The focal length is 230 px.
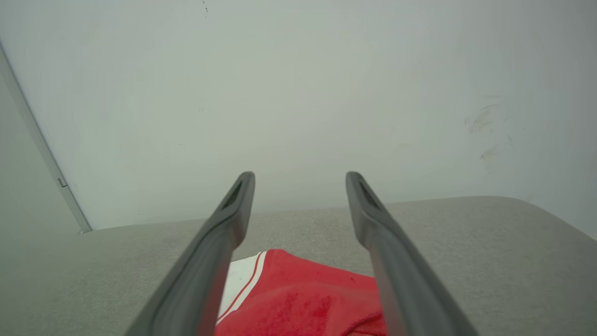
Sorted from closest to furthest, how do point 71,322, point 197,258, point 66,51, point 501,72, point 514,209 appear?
1. point 197,258
2. point 71,322
3. point 514,209
4. point 501,72
5. point 66,51

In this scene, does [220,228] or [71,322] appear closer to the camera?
[220,228]

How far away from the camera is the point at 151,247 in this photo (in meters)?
0.45

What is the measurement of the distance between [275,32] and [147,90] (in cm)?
41.2

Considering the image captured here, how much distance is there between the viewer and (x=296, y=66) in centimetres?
58.2

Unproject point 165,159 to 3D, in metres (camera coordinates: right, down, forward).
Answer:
(-0.427, -0.028, 0.725)

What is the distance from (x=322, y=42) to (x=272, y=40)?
12.6 centimetres

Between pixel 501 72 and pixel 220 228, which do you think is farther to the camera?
pixel 501 72

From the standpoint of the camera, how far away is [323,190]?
0.68 metres

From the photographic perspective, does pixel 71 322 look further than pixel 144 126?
No

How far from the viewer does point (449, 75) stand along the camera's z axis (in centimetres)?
54.0

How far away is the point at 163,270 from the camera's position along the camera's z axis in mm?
372

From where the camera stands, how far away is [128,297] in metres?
0.33

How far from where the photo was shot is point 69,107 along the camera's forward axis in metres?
0.71

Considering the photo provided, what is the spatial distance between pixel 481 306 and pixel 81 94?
41.94 inches

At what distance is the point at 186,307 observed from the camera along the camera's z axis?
0.185ft

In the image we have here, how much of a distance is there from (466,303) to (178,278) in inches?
11.97

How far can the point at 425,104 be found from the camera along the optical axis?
22.32 inches

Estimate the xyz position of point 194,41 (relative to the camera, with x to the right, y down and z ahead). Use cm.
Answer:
(-27.7, -33.8, 59.7)

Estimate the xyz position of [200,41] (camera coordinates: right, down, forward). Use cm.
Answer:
(-25.9, -33.6, 59.5)

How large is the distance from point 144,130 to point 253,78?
392 millimetres

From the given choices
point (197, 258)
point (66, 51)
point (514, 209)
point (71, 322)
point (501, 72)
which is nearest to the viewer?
point (197, 258)

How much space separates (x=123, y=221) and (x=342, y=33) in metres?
0.97
